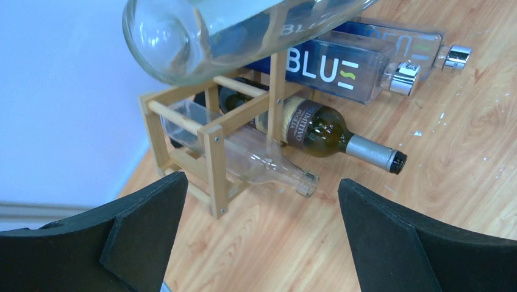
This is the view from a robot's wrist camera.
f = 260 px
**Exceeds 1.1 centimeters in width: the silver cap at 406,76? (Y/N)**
Y

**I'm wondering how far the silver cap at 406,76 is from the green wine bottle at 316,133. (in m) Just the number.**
0.124

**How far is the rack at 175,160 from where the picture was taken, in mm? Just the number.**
373

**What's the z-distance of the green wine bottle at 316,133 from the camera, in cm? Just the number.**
35.0

